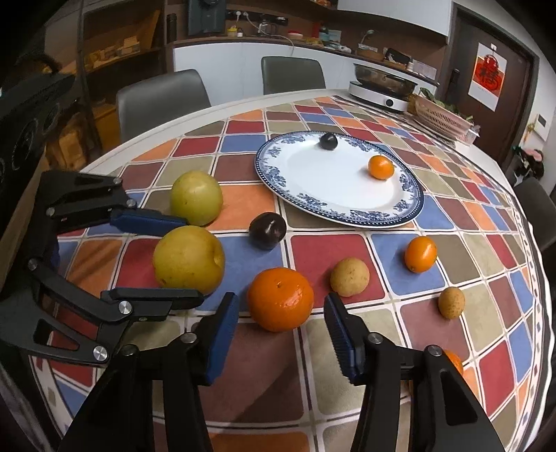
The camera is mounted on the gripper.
Operator: Let me know the depth of pixel 228,89. Report lengths in centimetres. Roughly is fine. Just the number.
Robot: 90
Operator: which is deeper pixel 227,276 or pixel 457,255
Robot: pixel 457,255
Operator: Please compare pixel 193,67 and pixel 320,255 and say which is nearer to the camera.
Robot: pixel 320,255
Operator: How far off is pixel 457,255 from pixel 318,167? Report lengths in centimetres. Roughly is fine. Just the number.
Robot: 20
